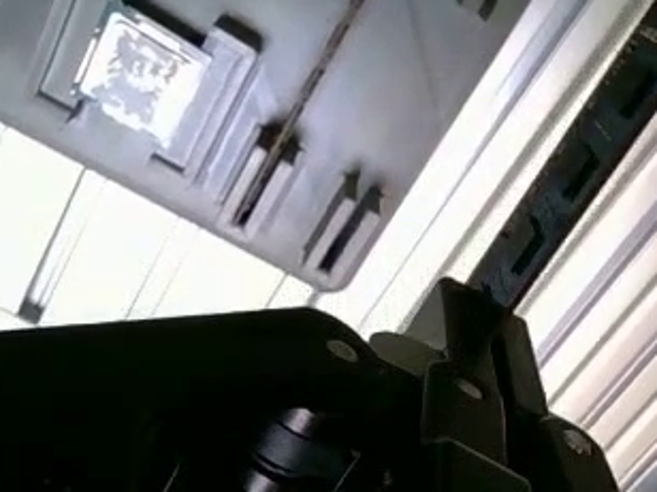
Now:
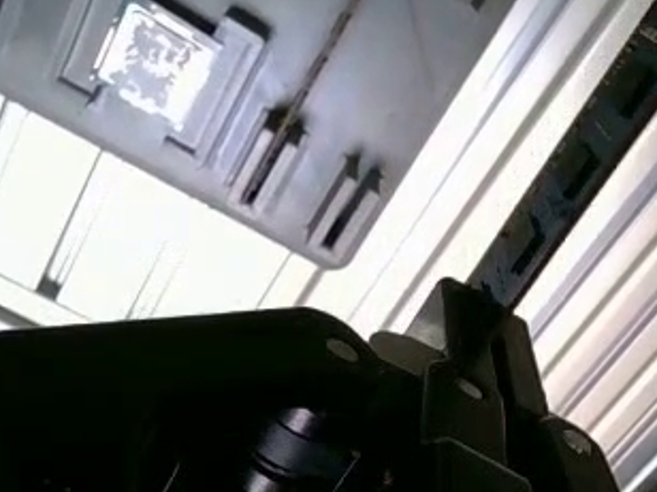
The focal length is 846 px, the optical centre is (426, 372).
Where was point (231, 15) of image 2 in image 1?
[221, 26]
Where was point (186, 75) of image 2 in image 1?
[173, 89]
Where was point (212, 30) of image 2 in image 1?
[200, 42]
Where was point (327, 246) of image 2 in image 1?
[324, 269]
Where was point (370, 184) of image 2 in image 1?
[369, 203]
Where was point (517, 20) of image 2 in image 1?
[527, 28]
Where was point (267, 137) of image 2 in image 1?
[260, 155]
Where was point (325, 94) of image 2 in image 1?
[322, 109]
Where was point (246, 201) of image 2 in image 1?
[238, 222]
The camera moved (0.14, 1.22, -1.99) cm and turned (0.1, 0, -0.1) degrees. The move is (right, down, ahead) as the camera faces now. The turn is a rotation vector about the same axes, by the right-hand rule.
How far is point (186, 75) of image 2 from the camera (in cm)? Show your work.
Same point in image 1: (173, 89)
Lens distortion: small
With the camera's turn undone = (173, 89) rotated by (-0.1, 0, 0.1) degrees = (174, 90)
Shift in y = 90 - 75 = 15 px
Pixels from centre = 90 - 372 = -282 px
Depth = (focal length * move down - pixels from centre * move ahead) / shift = (846 * 1.22 - (-282) * (-1.99)) / 15 = (1032.12 - 561.18) / 15 = 470.94 / 15 = 31.4 cm
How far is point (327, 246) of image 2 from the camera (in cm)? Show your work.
Same point in image 1: (324, 269)
Lens distortion: small
With the camera's turn undone = (324, 269) rotated by (-0.1, 0, 0.1) degrees = (324, 270)
Shift in y = 270 - 246 = 24 px
Pixels from centre = 270 - 372 = -102 px
Depth = (focal length * move down - pixels from centre * move ahead) / shift = (846 * 1.22 - (-102) * (-1.99)) / 24 = (1032.12 - 202.98) / 24 = 829.14 / 24 = 34.5 cm
